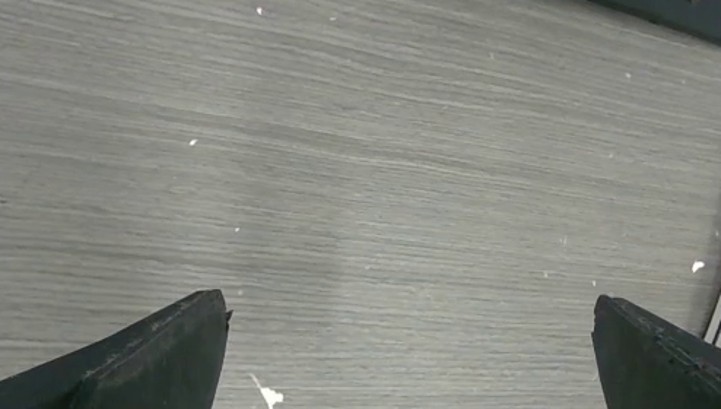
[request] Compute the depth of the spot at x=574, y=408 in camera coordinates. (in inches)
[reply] 14.1
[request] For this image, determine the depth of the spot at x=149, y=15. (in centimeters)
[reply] 30.4
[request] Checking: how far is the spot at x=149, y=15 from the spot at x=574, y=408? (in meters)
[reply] 0.309
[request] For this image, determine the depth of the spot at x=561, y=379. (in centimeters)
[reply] 35.6
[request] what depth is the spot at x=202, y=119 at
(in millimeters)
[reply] 307
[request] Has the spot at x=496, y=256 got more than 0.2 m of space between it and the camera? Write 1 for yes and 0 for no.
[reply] 1
